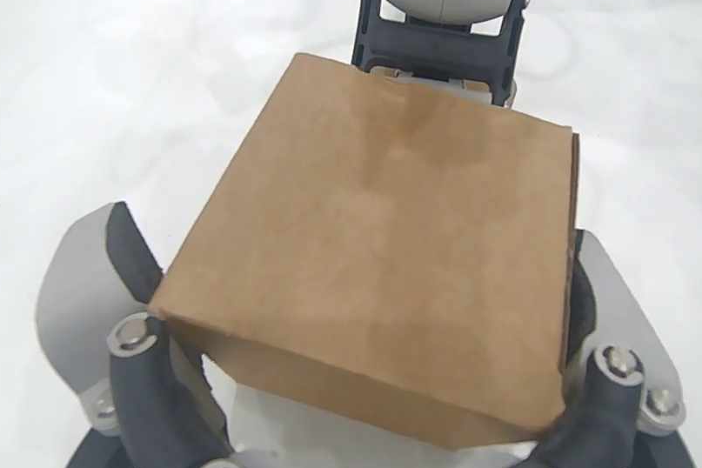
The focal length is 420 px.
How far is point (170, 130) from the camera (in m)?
0.201
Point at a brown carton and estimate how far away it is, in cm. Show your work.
Pixel: (386, 255)
Edges: (210, 196), (566, 305)
Size in the image = sqrt((566 - 210)^2 + (305 - 196)^2) = 372 px
Real size: about 8.1 cm
Distance from the camera = focal length * real size / size in the image = 420 * 8.1 / 372 = 9.1 cm
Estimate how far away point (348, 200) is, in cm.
9.2
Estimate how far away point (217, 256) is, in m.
0.085
